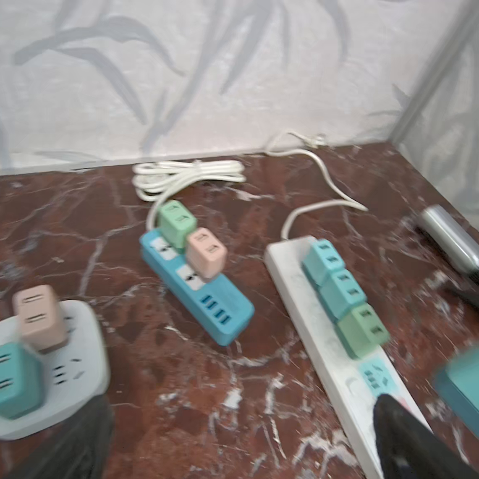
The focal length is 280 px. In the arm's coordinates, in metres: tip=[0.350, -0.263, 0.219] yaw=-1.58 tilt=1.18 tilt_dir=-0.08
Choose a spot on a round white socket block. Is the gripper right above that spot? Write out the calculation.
Round white socket block: pixel (62, 396)
Where the gripper would land: (199, 474)
Error right in the image ≈ -0.123 m
Error up in the image ≈ 0.047 m
Image right, in the arm's axes = (cos(yaw), sin(yaw)) = (cos(-1.58), sin(-1.58)) = (-0.009, -1.000)
Image up, in the arm's axes = (-sin(yaw), cos(yaw)) = (1.000, -0.009)
Move = error right · image right + error up · image up = -0.123 · (-0.009, -1.000) + 0.047 · (1.000, -0.009) = (0.048, 0.123) m
Goal = tip + move = (0.350, -0.263) + (0.048, 0.123) = (0.398, -0.140) m
Distance to move = √(0.048² + 0.123²) = 0.132 m
Lined up (within 0.02 m)? 0.132 ≥ 0.02, so no
